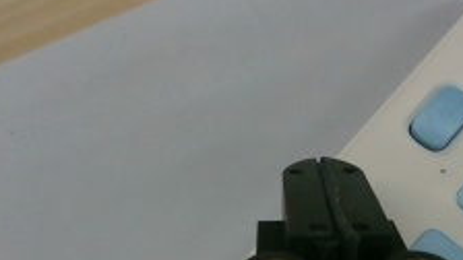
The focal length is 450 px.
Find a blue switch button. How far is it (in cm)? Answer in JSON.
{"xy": [445, 114], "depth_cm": 12.1}
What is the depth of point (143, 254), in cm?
16.1
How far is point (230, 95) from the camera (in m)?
0.17
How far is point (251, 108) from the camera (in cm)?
17.1
